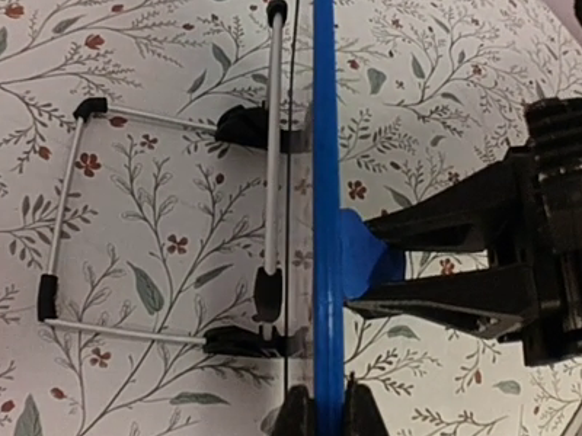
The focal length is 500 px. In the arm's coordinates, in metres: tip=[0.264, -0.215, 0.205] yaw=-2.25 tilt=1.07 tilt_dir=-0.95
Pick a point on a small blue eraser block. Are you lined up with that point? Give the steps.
Small blue eraser block: at (371, 262)
Spot straight below the gripper: (176, 416)
Error right in the picture: about 0.057 m
Error up in the picture: about 0.066 m
Picture right, in the arm's axes = (cos(yaw), sin(yaw)) = (cos(-2.25), sin(-2.25)) = (-0.628, -0.778)
Picture up, in the arm's axes = (-sin(yaw), cos(yaw)) = (0.778, -0.628)
Move = error right * picture right + error up * picture up = 0.057 * (-0.628, -0.778) + 0.066 * (0.778, -0.628) = (0.016, -0.086) m
Goal = tip + move = (0.264, -0.215) + (0.016, -0.086) = (0.280, -0.301) m
Distance to move = sqrt(0.016^2 + (-0.086)^2) = 0.087 m
Lined up (within 0.02 m)? 0.087 >= 0.02, so no
